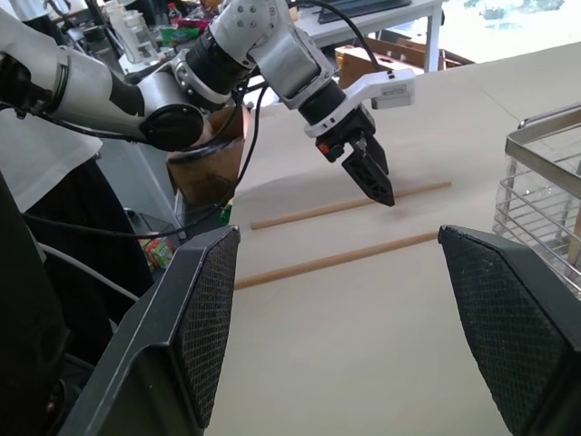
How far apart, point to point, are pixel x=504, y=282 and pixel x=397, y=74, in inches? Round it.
approximately 13 in
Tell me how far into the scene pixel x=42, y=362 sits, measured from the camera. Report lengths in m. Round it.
approximately 0.29 m
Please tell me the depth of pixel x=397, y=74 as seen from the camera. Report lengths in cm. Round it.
approximately 36 cm
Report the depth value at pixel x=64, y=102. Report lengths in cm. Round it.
approximately 32 cm
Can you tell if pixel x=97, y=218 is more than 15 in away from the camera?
yes
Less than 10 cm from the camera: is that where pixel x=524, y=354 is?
yes
